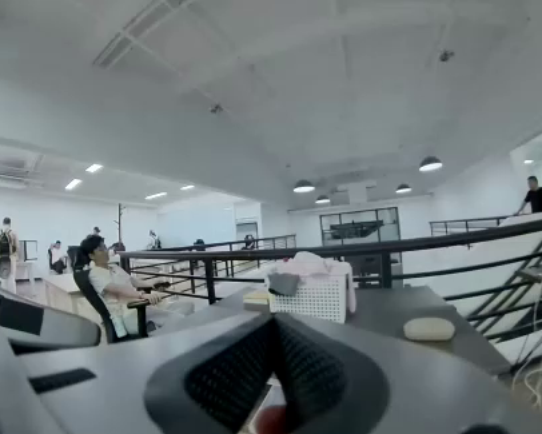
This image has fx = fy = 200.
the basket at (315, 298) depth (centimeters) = 75.1
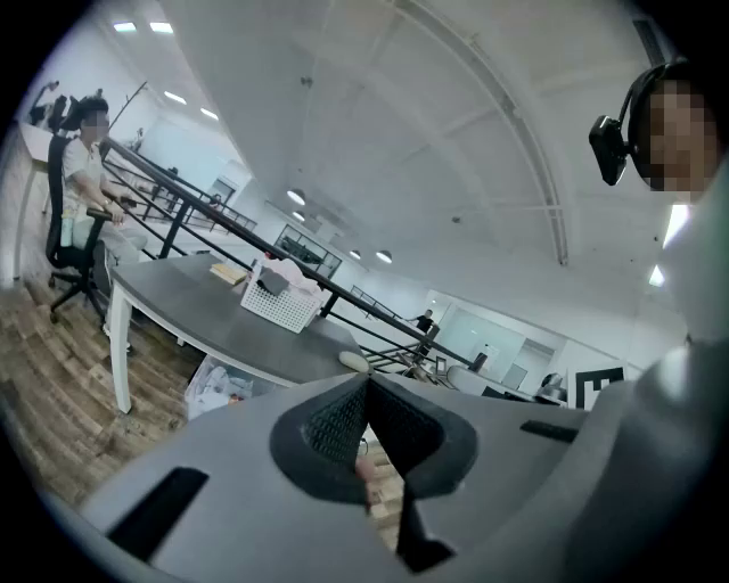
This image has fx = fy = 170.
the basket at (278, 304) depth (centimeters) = 72.7
